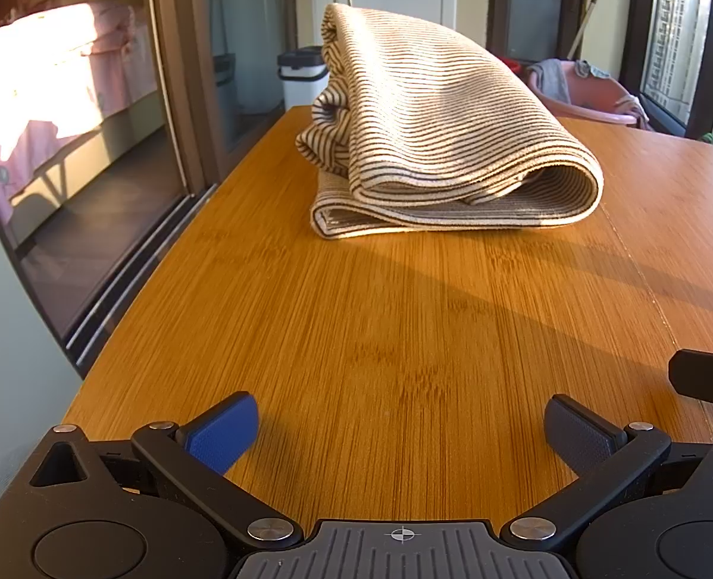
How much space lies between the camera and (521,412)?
15.1 cm

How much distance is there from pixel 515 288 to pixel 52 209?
5.194ft

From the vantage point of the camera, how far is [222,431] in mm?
114

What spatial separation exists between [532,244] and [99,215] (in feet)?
4.71

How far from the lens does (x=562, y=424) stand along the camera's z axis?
11.5 centimetres

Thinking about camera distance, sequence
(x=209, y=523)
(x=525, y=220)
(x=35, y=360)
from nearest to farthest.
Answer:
(x=209, y=523)
(x=525, y=220)
(x=35, y=360)

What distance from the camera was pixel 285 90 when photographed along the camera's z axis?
1420mm

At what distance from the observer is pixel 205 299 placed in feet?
0.69

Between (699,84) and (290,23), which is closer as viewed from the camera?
(699,84)

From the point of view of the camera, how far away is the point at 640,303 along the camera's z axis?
0.19 metres

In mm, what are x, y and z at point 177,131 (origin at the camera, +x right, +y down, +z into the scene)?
(-519, -447, 1143)

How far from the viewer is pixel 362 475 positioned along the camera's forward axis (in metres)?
0.14

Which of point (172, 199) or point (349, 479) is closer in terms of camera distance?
point (349, 479)

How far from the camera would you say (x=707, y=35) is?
88.2 centimetres

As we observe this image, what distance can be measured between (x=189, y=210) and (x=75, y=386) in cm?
65.5

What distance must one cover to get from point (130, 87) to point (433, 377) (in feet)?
5.97

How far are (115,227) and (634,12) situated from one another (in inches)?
85.72

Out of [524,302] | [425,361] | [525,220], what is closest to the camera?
[425,361]

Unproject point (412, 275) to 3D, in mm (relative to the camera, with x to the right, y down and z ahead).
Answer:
(27, -7, 217)

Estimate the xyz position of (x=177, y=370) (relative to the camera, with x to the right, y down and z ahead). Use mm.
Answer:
(-77, 34, 178)

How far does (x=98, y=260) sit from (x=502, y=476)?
1.22 m

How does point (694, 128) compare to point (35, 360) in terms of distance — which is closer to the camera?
point (35, 360)

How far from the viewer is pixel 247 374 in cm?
17.5
